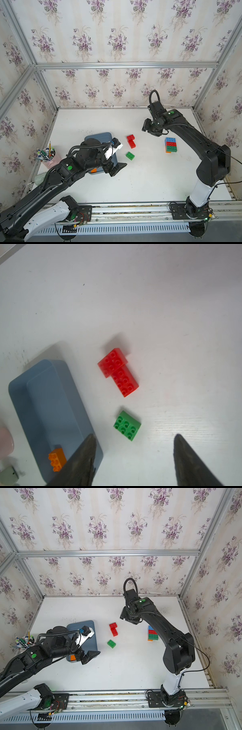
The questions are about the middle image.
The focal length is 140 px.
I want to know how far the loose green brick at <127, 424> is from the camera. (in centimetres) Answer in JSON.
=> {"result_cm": 27.0}
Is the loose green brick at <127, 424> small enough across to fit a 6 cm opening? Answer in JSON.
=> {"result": true}
